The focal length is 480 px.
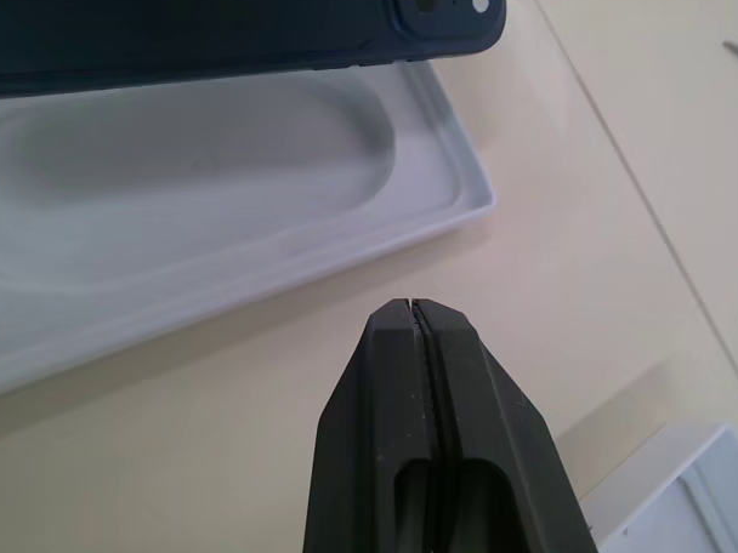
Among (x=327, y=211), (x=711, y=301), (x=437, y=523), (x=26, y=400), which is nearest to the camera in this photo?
(x=437, y=523)

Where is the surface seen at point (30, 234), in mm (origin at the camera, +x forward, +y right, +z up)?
(137, -98, 12)

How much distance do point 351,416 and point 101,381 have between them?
96 millimetres

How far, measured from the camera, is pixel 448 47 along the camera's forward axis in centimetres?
15.5

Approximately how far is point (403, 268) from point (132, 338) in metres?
0.10

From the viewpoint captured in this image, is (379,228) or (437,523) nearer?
(437,523)

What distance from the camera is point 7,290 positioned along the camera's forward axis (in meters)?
0.13

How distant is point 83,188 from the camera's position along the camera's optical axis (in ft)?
0.48

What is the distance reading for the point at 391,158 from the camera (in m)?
0.19

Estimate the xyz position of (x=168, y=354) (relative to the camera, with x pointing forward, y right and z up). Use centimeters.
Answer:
(13.6, -5.8, -2.2)

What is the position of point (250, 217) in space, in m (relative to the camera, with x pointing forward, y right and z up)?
(0.163, -0.040, 0.020)

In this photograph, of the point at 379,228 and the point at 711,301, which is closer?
the point at 379,228

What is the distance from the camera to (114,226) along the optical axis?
14.6 cm

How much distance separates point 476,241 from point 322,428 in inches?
5.83

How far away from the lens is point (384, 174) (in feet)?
0.62

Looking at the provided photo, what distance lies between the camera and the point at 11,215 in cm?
13.7

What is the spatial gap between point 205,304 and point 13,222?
59 mm

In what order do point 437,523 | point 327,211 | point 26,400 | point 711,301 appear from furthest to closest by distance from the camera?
point 711,301 → point 327,211 → point 26,400 → point 437,523

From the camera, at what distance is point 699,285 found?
0.26 metres

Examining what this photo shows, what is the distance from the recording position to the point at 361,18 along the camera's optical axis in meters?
0.13

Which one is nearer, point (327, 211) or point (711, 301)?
point (327, 211)
